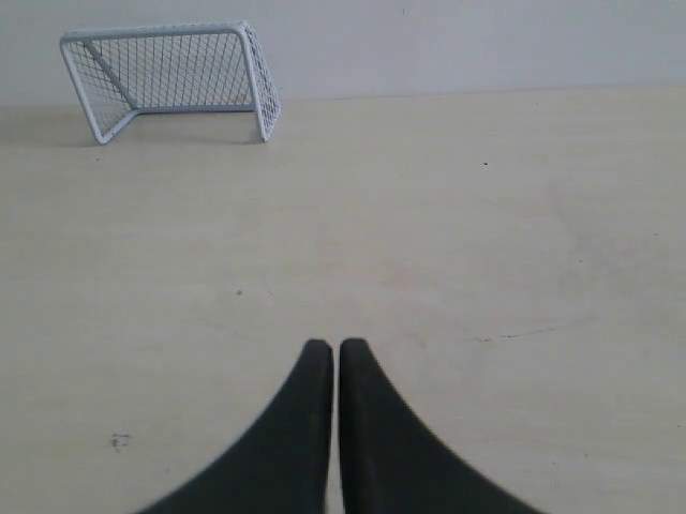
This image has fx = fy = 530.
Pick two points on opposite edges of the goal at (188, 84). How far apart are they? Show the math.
Actual span ~ 21.5 cm
Endpoints: (76, 90), (272, 80)
Span in pixels = sqrt((272 - 76)**2 + (90 - 80)**2) = 196 px
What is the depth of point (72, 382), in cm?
34.0
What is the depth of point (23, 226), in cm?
49.6
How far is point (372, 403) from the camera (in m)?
0.087
